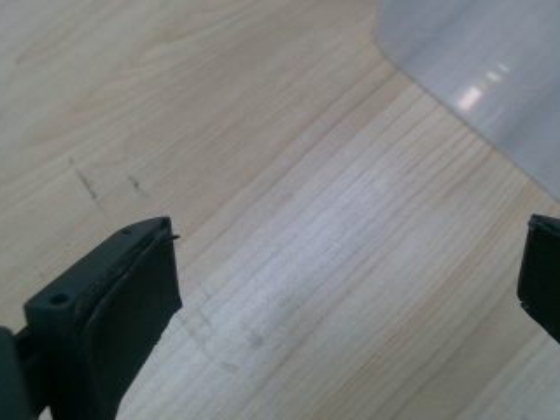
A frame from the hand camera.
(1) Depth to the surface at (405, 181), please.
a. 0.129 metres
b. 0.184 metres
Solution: b.
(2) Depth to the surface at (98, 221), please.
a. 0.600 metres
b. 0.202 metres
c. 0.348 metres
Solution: b.
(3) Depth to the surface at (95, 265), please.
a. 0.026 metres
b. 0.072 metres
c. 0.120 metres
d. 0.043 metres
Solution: b.
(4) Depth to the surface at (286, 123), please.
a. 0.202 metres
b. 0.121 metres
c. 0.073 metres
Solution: a.
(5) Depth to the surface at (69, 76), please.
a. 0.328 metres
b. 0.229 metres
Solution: b.
